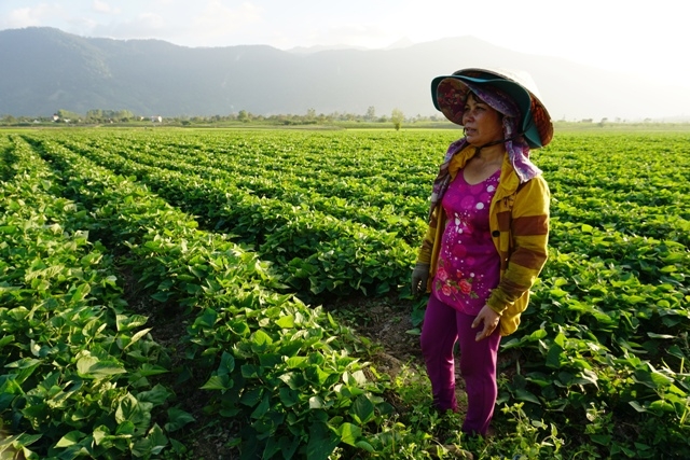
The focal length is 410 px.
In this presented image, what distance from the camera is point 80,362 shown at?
293cm

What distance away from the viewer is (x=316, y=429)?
2520 millimetres

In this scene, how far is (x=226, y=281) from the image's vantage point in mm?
4043

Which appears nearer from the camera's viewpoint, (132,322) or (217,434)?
(217,434)

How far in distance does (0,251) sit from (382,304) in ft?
15.6

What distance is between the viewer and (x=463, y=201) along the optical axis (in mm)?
2484

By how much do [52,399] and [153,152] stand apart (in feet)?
66.7

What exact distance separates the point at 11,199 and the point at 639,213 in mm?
12261

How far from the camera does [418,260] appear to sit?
10.3 feet

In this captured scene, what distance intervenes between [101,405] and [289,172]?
1147 centimetres

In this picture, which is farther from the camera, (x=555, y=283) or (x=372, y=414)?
(x=555, y=283)

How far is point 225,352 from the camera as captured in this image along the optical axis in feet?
10.0

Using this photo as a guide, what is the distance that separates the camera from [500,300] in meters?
2.29

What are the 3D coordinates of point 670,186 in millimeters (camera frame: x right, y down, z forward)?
(8027, -1065, 10227)

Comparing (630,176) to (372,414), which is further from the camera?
(630,176)

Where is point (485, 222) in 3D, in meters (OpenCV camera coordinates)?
(0.81, -0.04, 2.38)

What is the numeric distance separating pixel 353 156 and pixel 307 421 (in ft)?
53.9

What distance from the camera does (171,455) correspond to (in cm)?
282

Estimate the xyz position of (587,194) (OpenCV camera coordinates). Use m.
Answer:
(5.81, -0.85, 9.94)

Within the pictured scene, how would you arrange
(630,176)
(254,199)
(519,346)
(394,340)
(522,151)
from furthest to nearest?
(630,176), (254,199), (394,340), (519,346), (522,151)

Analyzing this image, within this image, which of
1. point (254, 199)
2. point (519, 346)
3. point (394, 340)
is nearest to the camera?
point (519, 346)

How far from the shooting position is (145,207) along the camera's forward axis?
24.2ft

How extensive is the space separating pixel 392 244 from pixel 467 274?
3155 mm
